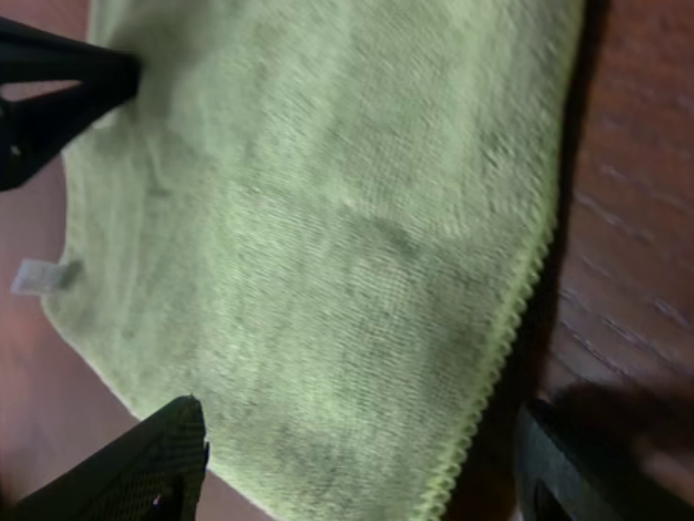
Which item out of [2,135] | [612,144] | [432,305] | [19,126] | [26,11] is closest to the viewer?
[612,144]

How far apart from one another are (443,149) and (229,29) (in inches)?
4.49

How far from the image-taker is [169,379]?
0.208 metres

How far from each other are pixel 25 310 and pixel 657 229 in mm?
484

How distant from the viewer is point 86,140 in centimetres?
30.3

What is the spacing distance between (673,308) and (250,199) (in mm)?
127

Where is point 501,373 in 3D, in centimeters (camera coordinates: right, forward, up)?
(3.2, 10.4, -2.4)

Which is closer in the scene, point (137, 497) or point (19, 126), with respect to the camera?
point (137, 497)

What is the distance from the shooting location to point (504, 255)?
0.101 m

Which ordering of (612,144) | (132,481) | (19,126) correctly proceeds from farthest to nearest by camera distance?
(19,126) → (612,144) → (132,481)

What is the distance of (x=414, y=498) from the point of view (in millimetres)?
110

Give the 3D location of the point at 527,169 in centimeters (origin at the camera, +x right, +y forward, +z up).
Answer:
(3.5, 9.6, 1.8)

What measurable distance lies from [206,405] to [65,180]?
0.793ft

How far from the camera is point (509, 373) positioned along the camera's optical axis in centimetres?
10.3

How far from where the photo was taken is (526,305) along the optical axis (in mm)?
100

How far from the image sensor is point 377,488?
0.117 m

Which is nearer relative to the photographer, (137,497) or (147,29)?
(137,497)

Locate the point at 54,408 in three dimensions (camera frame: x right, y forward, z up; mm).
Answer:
(-209, 357, -105)

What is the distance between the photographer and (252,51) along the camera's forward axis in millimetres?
173

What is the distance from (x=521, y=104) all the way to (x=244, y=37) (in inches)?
4.56

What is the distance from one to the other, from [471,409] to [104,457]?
69 millimetres

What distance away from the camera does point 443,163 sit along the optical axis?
0.369 feet
